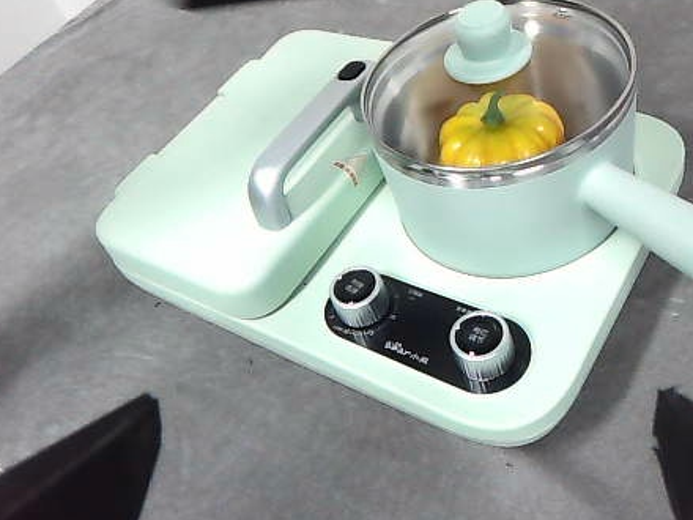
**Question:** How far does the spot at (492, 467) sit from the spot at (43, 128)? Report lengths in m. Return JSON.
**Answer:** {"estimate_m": 0.630}

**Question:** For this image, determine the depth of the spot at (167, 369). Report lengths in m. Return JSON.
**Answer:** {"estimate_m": 0.530}

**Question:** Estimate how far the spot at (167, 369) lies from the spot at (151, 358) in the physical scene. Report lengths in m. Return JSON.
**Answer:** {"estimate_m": 0.020}

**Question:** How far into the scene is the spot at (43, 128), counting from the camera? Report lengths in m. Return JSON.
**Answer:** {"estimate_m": 0.804}

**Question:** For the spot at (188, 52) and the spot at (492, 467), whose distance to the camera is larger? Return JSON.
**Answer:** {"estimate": "spot at (188, 52)"}

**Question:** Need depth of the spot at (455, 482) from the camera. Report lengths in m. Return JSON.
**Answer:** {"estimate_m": 0.408}

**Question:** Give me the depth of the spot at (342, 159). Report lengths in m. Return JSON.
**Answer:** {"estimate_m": 0.480}

